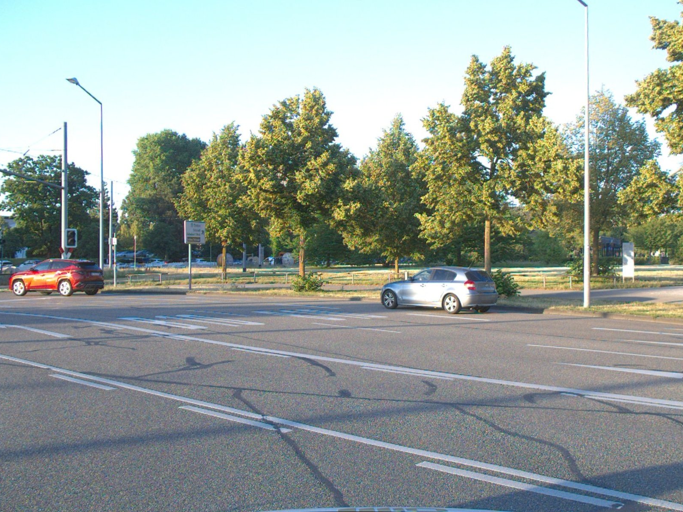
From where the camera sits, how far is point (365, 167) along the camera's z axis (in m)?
39.2

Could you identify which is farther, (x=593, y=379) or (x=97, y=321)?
(x=97, y=321)

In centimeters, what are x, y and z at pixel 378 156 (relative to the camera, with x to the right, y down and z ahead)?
(215, -551, 3981)

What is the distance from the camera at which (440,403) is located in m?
7.49

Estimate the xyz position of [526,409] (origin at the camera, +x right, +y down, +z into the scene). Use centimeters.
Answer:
(192, 153, 713)

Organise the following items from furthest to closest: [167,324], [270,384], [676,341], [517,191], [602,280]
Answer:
[602,280]
[517,191]
[167,324]
[676,341]
[270,384]

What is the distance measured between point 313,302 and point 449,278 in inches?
260

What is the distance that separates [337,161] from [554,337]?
20.0 m

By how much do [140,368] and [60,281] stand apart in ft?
79.0

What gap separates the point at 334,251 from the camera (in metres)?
77.8

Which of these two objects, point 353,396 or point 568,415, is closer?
point 568,415

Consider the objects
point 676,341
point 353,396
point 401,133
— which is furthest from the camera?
point 401,133

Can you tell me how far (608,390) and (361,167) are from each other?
1239 inches

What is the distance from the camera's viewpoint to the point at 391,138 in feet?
131

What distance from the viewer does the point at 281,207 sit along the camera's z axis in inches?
1296

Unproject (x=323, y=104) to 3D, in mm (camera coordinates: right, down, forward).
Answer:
(-845, -6956, 33233)

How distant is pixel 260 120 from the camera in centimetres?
3379

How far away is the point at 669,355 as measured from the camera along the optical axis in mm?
11737

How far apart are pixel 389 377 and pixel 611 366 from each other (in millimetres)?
3605

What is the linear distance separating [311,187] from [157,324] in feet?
50.1

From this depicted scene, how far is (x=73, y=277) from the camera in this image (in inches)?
1234

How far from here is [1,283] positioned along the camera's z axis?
46.8 metres

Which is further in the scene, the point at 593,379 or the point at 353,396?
the point at 593,379
